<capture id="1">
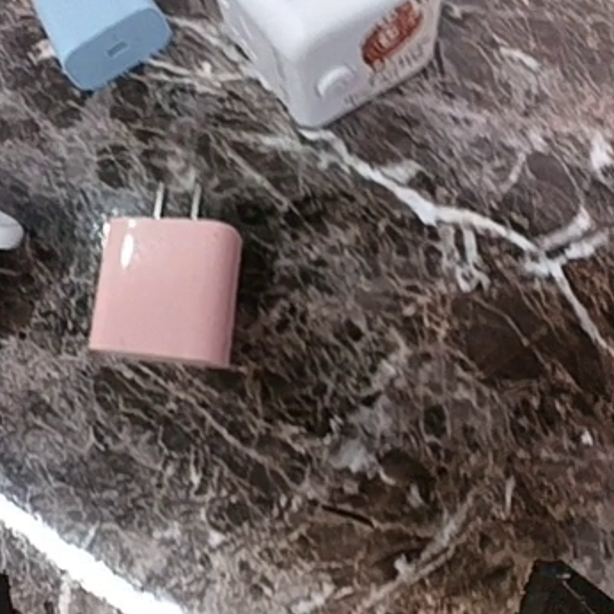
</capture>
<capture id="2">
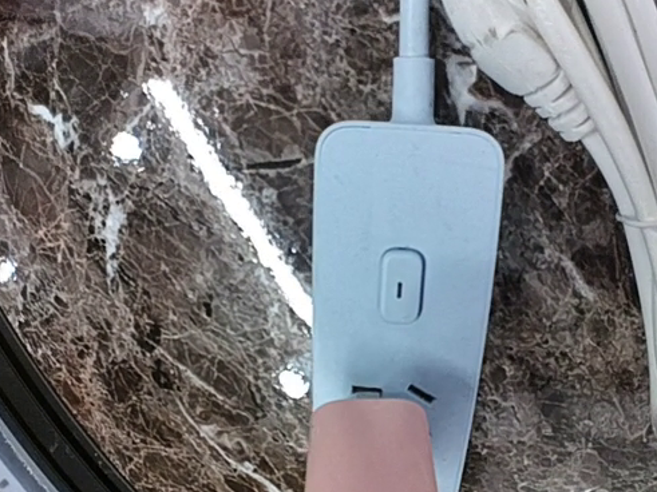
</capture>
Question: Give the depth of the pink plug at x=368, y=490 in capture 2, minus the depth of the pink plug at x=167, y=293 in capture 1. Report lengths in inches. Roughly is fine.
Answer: -4 inches.

